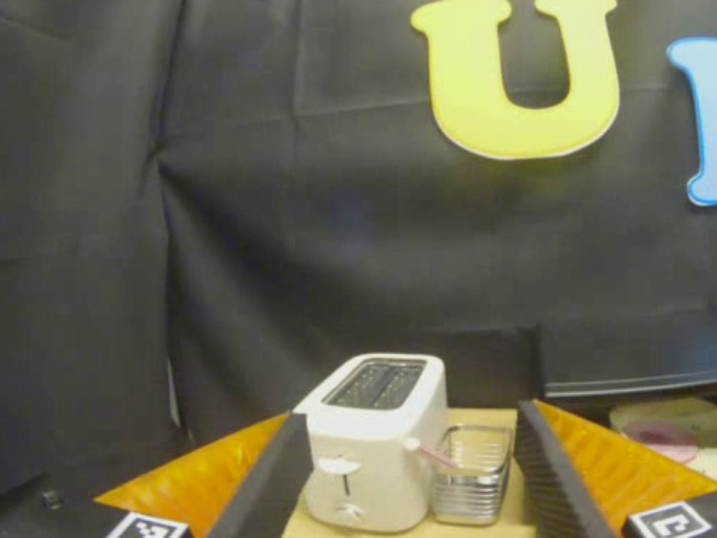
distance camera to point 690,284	23.4 inches.
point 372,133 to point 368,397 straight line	18.7 inches.
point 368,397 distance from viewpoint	18.6 inches.
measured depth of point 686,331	17.7 inches.
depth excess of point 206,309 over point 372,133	4.9 inches.
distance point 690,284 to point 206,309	33.5 inches.
